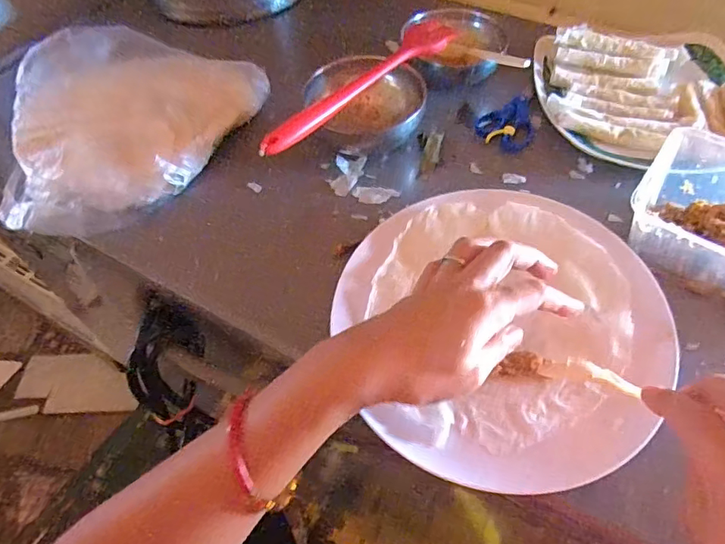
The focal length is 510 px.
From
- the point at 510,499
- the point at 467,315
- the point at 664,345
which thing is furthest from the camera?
the point at 510,499

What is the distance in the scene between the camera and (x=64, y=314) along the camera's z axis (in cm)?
129.6

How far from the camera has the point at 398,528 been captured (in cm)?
102.3

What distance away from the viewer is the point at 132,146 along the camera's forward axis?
481mm

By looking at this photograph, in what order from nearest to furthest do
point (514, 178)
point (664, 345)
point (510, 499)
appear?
point (664, 345) < point (514, 178) < point (510, 499)

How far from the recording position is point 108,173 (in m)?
0.470

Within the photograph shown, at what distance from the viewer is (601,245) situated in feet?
1.312

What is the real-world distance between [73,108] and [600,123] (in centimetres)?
50.7

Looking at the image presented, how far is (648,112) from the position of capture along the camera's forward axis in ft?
1.621

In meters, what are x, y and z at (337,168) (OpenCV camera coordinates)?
(-0.023, -0.098, 0.488)

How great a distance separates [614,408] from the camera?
33.7 cm

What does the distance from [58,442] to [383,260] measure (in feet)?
3.874

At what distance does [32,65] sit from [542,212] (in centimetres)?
51.5

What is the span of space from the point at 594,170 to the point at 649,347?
18.9 centimetres

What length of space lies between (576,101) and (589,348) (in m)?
0.268

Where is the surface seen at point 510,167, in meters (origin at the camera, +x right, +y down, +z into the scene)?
(0.142, -0.100, 0.481)

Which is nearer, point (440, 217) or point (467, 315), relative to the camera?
point (467, 315)

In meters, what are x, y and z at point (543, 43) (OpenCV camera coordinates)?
(0.199, -0.250, 0.552)

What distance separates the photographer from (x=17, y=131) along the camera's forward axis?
511 millimetres

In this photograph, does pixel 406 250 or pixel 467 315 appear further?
pixel 406 250

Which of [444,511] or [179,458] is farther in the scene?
[444,511]

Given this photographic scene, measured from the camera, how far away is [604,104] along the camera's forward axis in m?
0.505

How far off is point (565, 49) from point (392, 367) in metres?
0.435
